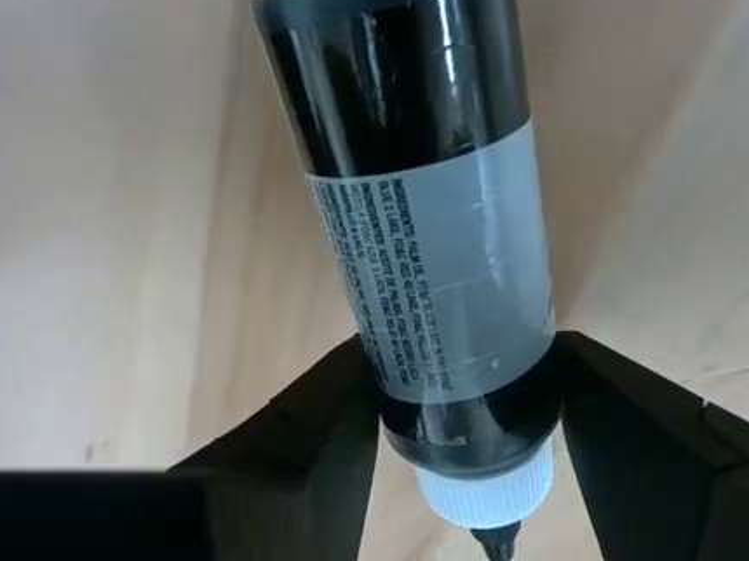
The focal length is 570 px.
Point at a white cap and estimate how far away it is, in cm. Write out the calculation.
Position in the image: (479, 502)
Endpoints: (429, 504), (553, 476)
Span in the image = √((553 - 429)² + (504 - 476)²) = 127 px
Real span ≈ 2.2 cm
Depth = focal length × real span / span in the image = 570 × 2.2 / 127 = 9.9 cm
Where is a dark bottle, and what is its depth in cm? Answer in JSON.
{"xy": [391, 32], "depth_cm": 6.4}
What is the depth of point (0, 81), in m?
0.11
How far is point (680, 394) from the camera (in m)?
0.08
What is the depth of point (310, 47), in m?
0.07
